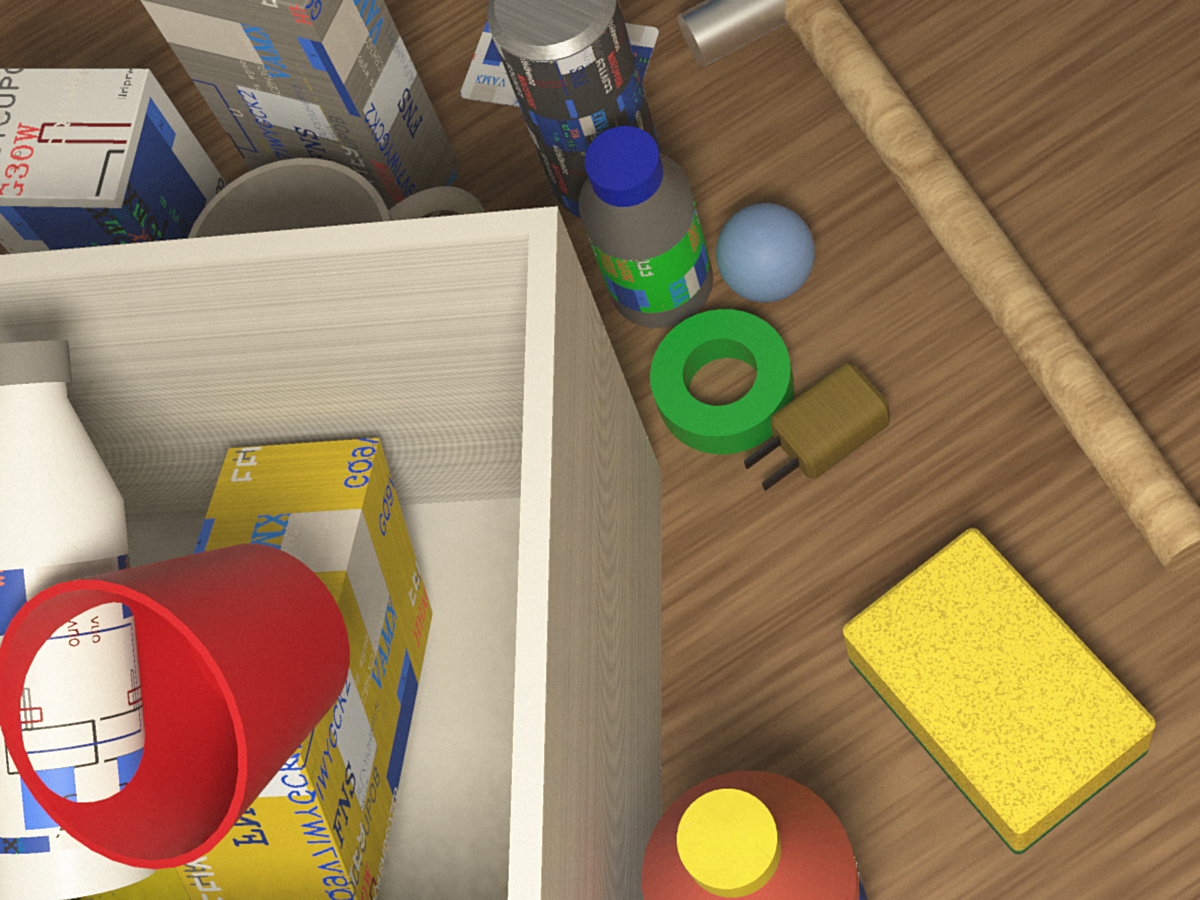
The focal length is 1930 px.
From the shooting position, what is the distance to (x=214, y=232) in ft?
2.690

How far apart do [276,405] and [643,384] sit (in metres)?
0.174

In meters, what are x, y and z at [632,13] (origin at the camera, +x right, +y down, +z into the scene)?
(0.016, -0.210, 0.927)

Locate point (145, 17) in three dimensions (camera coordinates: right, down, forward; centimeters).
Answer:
(-23.1, -22.0, 98.2)

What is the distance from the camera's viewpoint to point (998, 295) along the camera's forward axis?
31.69 inches

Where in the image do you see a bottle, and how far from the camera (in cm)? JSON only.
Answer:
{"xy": [750, 844], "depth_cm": 57.3}

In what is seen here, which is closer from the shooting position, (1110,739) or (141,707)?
(141,707)

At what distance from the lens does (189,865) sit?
678 mm

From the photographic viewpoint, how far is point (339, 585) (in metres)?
0.692

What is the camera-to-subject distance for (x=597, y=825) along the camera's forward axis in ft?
2.063

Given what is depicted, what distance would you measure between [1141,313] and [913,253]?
0.101m

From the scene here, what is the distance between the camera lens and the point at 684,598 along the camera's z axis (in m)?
0.801

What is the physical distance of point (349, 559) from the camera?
0.702 metres

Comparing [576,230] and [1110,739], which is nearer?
[1110,739]

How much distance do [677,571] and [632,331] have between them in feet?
0.381

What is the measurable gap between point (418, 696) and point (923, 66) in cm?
36.6

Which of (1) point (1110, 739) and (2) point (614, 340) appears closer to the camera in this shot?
(1) point (1110, 739)

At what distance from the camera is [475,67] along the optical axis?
930 millimetres
